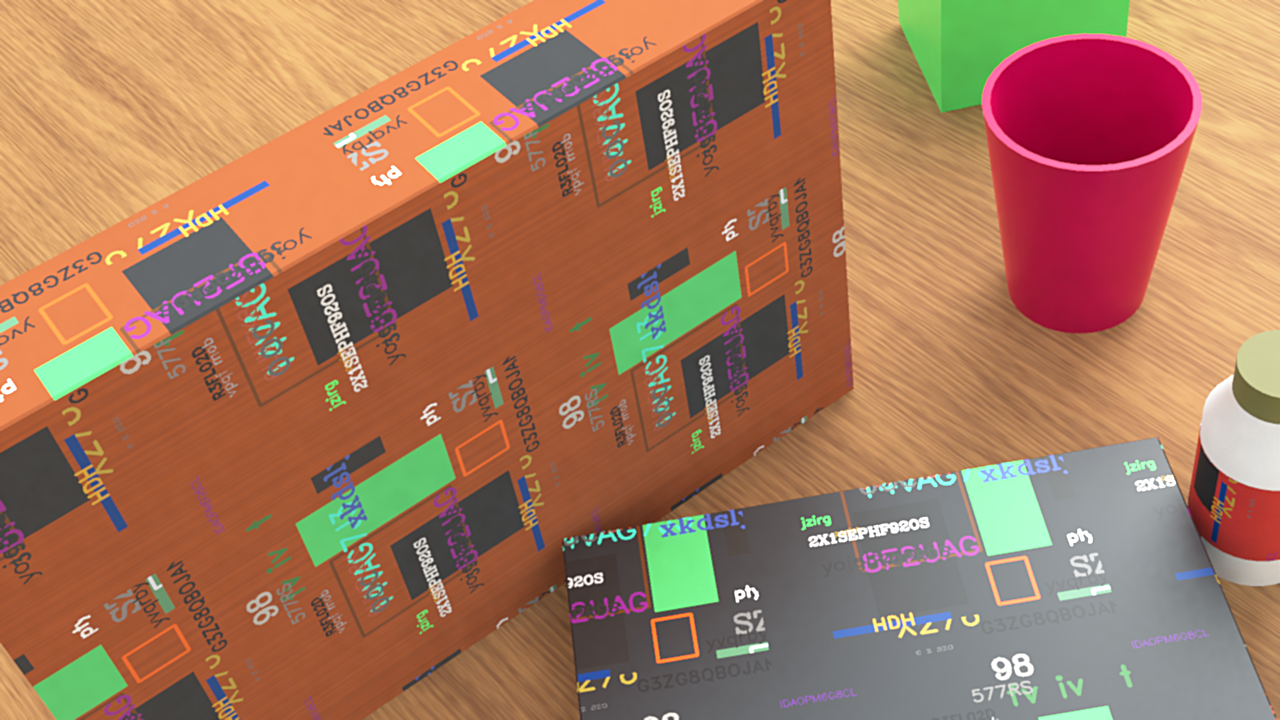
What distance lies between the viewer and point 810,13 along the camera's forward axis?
1.811 feet

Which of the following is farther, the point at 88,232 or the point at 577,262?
the point at 88,232

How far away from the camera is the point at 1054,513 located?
0.61m

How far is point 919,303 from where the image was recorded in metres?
0.72

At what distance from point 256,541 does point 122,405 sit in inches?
3.13

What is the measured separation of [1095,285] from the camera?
2.208ft

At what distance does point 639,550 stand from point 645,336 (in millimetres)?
81

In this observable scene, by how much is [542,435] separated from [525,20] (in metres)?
0.14

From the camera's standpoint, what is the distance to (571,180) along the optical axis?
0.53m

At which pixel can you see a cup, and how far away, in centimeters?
(1086, 212), 63.8 centimeters

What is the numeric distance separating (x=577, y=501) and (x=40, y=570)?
0.20 m

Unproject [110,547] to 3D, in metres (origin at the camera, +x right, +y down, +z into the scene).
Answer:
(-0.154, 0.054, 0.499)

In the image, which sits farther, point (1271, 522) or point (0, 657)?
point (0, 657)

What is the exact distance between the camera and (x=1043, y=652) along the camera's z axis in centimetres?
57.0

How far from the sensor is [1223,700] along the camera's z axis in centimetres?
55.0

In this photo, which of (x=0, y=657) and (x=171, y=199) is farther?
(x=0, y=657)

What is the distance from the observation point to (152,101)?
88.8 centimetres

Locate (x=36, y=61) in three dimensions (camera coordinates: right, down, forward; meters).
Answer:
(-0.325, -0.161, 0.926)
